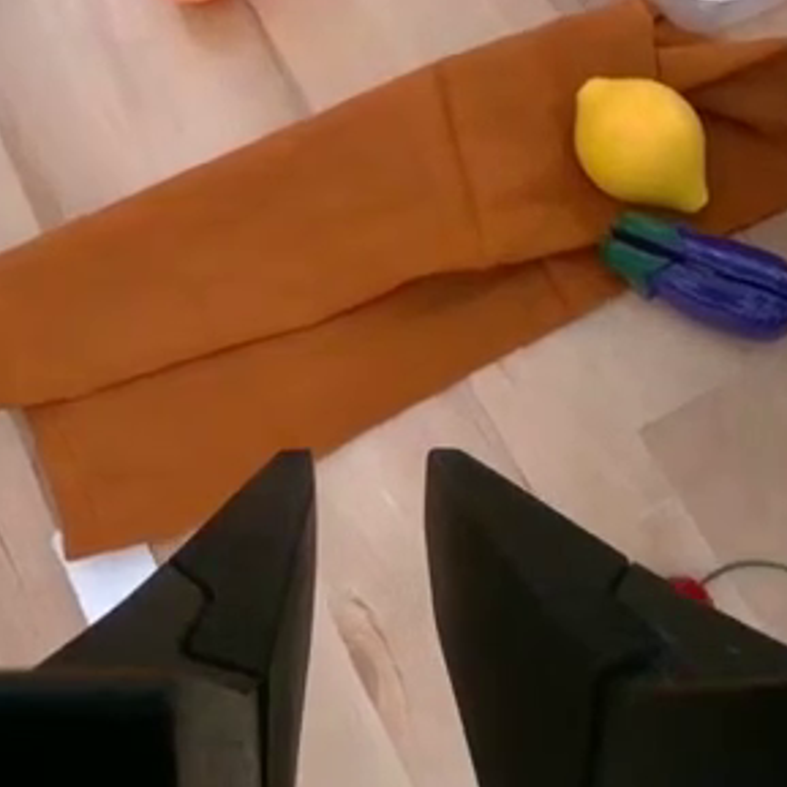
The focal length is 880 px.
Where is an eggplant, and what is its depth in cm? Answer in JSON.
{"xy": [731, 284], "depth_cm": 31.9}
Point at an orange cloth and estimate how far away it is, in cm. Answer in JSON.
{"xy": [205, 330], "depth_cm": 37.9}
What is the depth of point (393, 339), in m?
0.36
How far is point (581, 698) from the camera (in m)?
0.07
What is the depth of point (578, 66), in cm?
35.5
